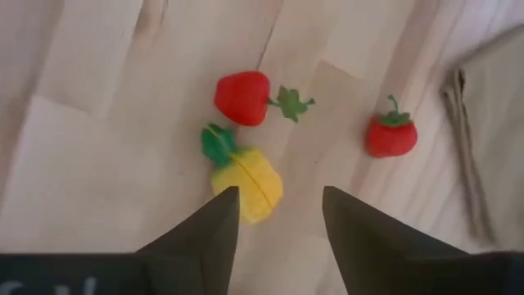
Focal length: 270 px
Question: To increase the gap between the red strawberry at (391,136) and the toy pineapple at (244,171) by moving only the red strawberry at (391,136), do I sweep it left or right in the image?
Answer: right

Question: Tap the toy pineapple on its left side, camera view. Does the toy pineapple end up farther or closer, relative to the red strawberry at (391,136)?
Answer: closer

